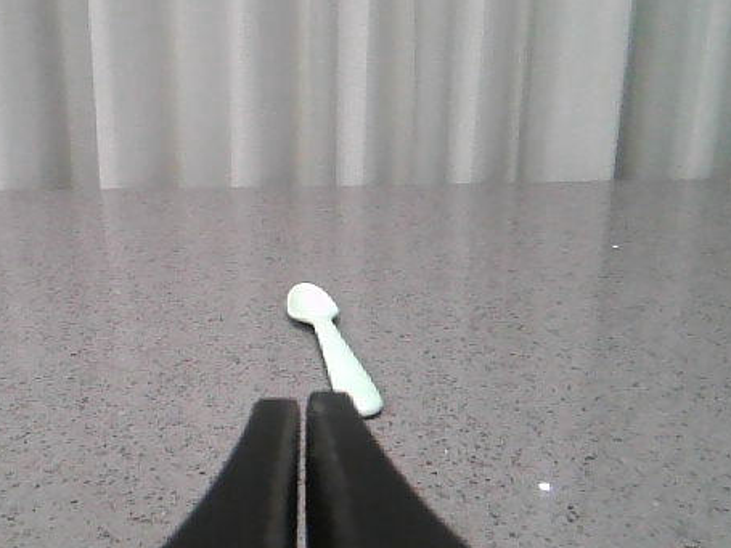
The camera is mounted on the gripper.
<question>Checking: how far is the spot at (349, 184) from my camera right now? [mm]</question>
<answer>874 mm</answer>
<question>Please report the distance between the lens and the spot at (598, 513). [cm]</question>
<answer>33.1 cm</answer>
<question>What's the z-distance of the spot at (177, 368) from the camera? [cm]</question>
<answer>43.7 cm</answer>
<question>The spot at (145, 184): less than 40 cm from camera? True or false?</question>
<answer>False</answer>
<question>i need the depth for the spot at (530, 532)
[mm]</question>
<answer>318 mm</answer>
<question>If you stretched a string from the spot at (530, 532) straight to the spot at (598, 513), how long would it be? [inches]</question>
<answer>1.3 in</answer>
